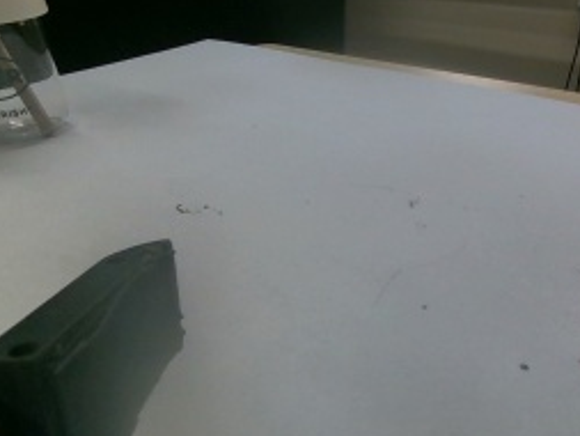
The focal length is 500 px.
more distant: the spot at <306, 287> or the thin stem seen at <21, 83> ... thin stem seen at <21, 83>
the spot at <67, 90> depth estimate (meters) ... 0.533
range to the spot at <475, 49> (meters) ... 1.488
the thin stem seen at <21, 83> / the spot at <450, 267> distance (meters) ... 0.328
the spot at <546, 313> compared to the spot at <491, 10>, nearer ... spot at <546, 313>
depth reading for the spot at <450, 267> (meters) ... 0.222
